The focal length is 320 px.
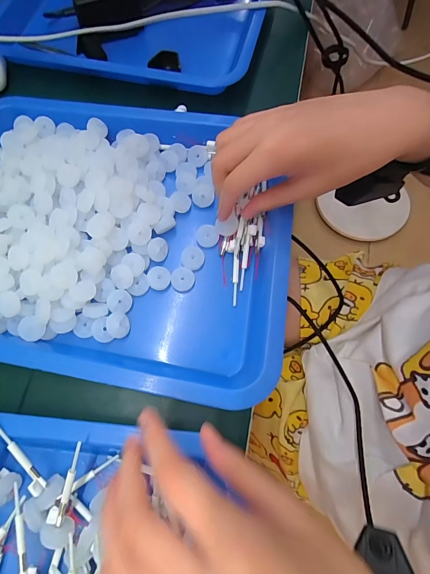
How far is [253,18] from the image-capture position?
36.7cm

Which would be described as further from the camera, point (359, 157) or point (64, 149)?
point (64, 149)

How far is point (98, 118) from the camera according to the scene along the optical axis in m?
0.31

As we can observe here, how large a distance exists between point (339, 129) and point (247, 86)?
358 mm

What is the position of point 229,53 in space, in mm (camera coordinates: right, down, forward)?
(16, -305, 404)

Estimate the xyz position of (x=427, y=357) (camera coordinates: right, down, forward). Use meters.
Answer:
(0.187, 0.061, 0.321)

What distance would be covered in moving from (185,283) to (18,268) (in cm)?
14.2

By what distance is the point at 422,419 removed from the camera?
0.33m

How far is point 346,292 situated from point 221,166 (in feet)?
0.90

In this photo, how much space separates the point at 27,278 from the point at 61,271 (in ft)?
0.10

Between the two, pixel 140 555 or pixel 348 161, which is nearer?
pixel 140 555

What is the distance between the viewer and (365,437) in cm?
38.9

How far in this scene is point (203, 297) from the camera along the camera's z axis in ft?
0.93

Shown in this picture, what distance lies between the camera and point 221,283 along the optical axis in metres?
0.29

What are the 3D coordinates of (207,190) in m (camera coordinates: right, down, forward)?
(-0.010, -0.093, 0.299)

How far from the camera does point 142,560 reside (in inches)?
5.69

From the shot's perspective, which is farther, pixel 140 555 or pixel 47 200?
pixel 47 200

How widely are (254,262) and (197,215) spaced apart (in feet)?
0.24

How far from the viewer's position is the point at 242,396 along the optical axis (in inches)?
9.22

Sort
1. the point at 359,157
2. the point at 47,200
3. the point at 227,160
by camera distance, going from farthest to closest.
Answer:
1. the point at 47,200
2. the point at 227,160
3. the point at 359,157

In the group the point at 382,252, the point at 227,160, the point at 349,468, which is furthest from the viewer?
the point at 382,252

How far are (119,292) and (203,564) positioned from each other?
0.612 feet

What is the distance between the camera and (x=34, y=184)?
27.4 centimetres
